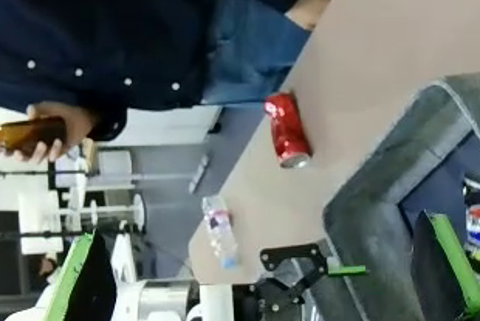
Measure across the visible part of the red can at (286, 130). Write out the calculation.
Physical size ≈ 12.6 cm
Endpoints: (275, 95), (298, 166)
Size in pixels = sqrt((298 - 275)^2 + (166 - 95)^2) = 75 px
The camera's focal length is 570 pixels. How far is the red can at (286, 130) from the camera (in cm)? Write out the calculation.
Depth = focal length * physical size / size in pixels = 570 * 12.6 / 75 = 95.8 cm
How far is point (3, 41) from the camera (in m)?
0.962
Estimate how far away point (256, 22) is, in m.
1.094
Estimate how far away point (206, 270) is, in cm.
140.3
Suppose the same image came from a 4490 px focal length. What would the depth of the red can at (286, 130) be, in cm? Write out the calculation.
Depth = focal length * physical size / size in pixels = 4490 * 12.6 / 75 = 754.3 cm
